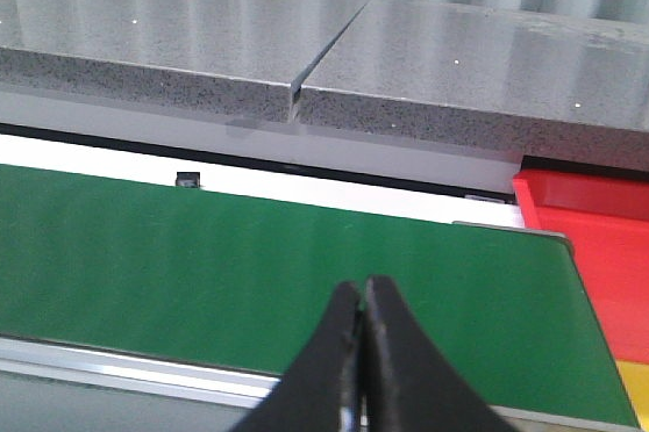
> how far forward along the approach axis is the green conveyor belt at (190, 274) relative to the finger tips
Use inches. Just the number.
6.6
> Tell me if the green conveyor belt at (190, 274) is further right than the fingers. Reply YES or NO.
NO.
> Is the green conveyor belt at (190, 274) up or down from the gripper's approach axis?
down
